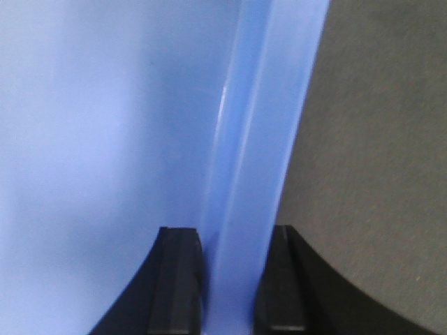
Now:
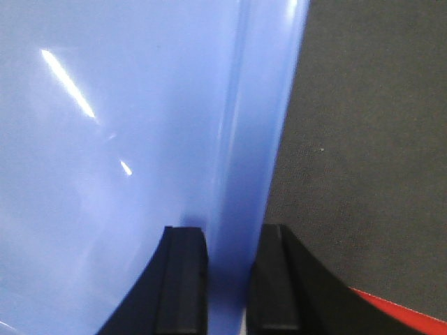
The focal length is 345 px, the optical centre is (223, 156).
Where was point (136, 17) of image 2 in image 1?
out of view
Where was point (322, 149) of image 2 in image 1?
hidden
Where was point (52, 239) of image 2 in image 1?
out of view
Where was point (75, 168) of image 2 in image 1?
out of view
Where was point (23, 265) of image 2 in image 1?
out of view
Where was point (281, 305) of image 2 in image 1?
on the gripper
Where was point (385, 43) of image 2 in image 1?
[412, 82]
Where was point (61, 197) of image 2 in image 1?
out of view
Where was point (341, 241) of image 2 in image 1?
out of view
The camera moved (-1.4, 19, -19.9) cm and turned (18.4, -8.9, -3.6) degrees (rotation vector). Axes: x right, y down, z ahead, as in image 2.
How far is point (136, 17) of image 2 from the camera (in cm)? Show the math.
Match in image 1: out of view, so can't triangulate
Depth by eye ~ 14.2 cm
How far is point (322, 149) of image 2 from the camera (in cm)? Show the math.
Match in image 1: hidden, so can't triangulate
Depth by eye ~ 40.7 cm
